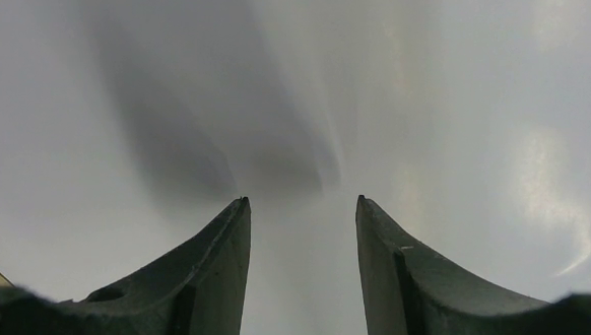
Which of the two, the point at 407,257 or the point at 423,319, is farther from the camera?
the point at 407,257

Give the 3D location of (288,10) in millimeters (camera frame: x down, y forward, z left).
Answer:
(-45, 125, 2)

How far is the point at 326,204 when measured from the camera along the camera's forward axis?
172mm

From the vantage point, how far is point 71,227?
157 mm

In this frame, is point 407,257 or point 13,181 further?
point 13,181

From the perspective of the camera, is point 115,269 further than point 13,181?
Yes

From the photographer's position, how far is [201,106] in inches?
5.44

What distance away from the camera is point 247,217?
13.5 cm

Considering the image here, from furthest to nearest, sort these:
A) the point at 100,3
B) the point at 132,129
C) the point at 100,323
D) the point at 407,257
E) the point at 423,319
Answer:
1. the point at 132,129
2. the point at 100,3
3. the point at 407,257
4. the point at 423,319
5. the point at 100,323

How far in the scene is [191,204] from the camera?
160mm

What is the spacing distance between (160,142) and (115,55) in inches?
1.23

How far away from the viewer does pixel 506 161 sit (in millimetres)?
176

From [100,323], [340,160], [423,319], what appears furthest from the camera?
[340,160]

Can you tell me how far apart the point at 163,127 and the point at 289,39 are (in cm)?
4.8

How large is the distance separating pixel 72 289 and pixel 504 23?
0.18m

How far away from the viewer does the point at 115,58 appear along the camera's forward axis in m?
0.12

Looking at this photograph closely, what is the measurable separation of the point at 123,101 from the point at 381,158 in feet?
0.30

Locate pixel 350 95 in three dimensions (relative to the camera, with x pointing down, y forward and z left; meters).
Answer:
(-0.024, 0.145, -0.018)

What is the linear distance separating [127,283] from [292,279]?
0.12 m

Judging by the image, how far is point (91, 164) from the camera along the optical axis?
143 millimetres

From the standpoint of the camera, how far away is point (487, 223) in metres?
0.20

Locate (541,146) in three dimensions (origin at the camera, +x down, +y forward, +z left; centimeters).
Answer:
(-0.8, 17.5, -10.0)

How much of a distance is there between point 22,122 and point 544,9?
0.17 meters
